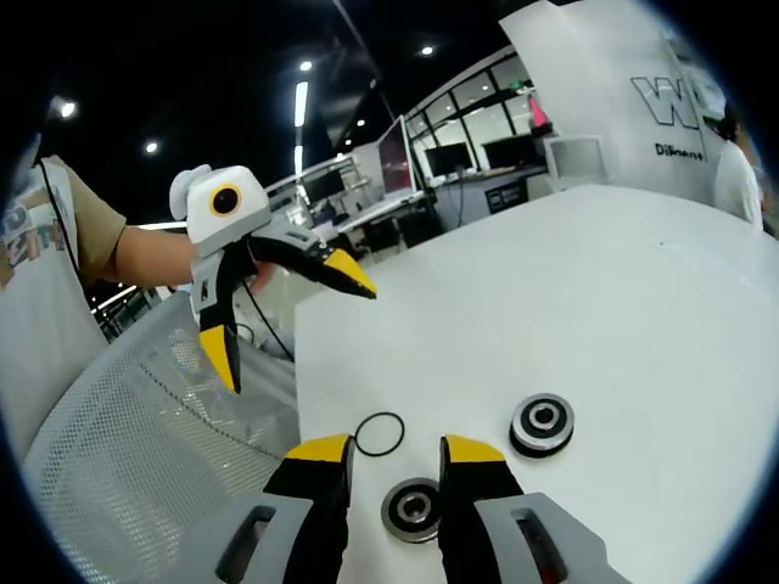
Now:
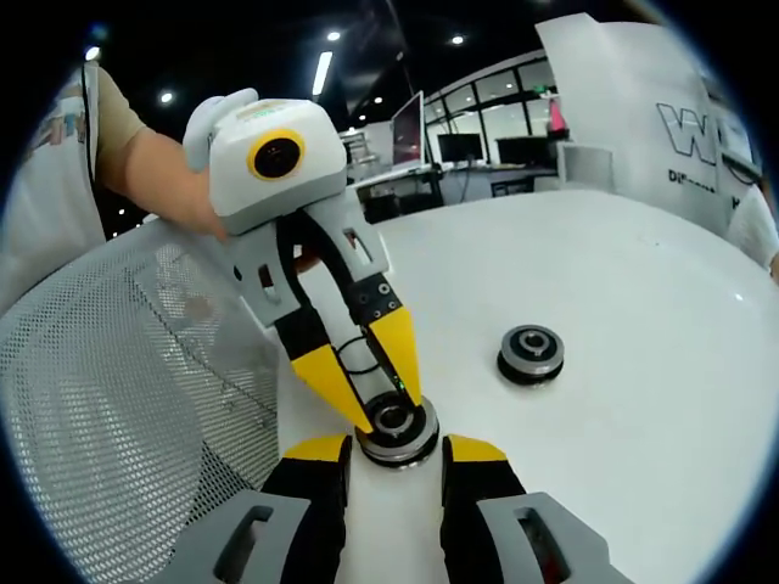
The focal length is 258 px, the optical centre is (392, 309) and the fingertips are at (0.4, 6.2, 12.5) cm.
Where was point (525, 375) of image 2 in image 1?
[536, 450]
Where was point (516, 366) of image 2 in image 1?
[527, 444]
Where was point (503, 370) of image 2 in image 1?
[515, 444]
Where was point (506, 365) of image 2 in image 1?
[518, 442]
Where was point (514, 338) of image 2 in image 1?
[524, 415]
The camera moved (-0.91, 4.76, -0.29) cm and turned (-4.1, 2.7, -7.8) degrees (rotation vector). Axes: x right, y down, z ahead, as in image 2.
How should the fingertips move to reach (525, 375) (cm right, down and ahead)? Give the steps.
Same point in image 1: (536, 450)
Lens distortion: too large to triangulate
Estimated depth: about 13.1 cm
Right of the camera: about 7.6 cm
Down from the camera: about 3.8 cm
Offset = (right, down, depth) - fingertips = (7.6, 3.8, 13.1) - (0.4, 6.2, 12.5) = (7.2, -2.4, 0.6) cm
Would the fingertips close on that exact spot? no
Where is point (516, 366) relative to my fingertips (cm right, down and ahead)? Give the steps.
Same point in image 1: (527, 444)
Lens distortion: too large to triangulate
Estimated depth: about 13.5 cm
Right of the camera: about 7.2 cm
Down from the camera: about 3.3 cm
Offset = (right, down, depth) - fingertips = (7.2, 3.3, 13.5) - (0.4, 6.2, 12.5) = (6.8, -2.9, 1.0) cm
Would the fingertips close on that exact spot? no
